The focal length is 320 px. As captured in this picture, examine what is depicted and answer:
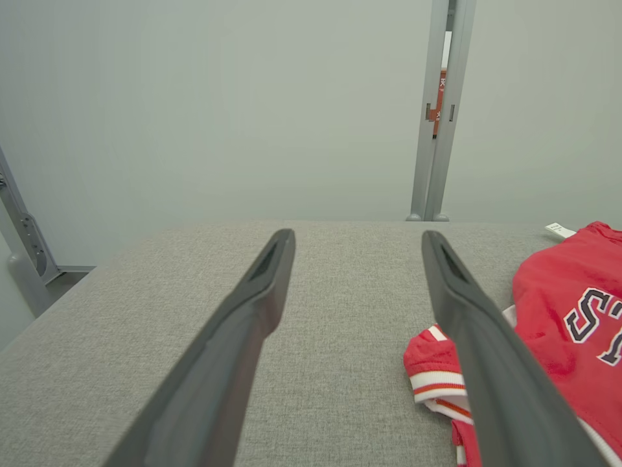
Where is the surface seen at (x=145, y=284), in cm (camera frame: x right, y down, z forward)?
(-17.8, 5.5, 36.5)

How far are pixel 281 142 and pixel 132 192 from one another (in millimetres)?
394

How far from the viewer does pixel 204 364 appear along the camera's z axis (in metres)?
0.064

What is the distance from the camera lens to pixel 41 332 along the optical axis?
32.2 centimetres

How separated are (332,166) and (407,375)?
563 mm

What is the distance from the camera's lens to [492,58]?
582 millimetres

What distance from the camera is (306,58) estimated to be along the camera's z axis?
24.69 inches

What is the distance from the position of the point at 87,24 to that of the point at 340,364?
797mm

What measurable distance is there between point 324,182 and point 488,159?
1.273 ft

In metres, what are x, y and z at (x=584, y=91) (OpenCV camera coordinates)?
(0.583, -0.305, 0.585)

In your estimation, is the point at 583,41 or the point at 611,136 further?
the point at 611,136

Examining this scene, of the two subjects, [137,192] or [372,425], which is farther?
[137,192]

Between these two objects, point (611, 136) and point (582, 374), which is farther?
point (611, 136)

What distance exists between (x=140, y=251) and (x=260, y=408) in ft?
1.001

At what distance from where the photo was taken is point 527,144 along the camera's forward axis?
0.654m

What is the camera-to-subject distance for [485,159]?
26.82 inches

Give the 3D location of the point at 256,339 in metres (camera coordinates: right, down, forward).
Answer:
(-0.012, 0.025, 0.077)

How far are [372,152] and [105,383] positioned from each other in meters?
0.615

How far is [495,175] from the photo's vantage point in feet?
2.285

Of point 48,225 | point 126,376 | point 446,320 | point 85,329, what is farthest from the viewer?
point 48,225

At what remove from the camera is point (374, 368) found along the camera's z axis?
24.0 centimetres

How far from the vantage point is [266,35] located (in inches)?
24.20

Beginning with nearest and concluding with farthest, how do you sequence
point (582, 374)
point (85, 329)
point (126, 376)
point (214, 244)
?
point (582, 374), point (126, 376), point (85, 329), point (214, 244)
